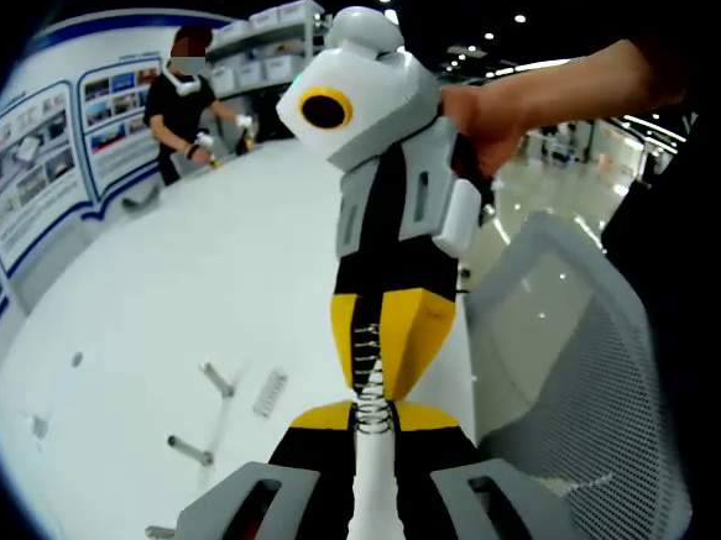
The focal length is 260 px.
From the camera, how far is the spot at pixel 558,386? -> I'd estimate 17.1 cm.
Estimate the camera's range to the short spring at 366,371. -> Maybe 11.4 cm.
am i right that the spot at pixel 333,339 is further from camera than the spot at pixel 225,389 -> yes
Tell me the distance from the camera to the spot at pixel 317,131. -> 12.5 cm or so.
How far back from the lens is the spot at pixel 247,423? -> Looks like 20.7 cm.
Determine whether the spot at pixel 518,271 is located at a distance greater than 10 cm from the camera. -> yes
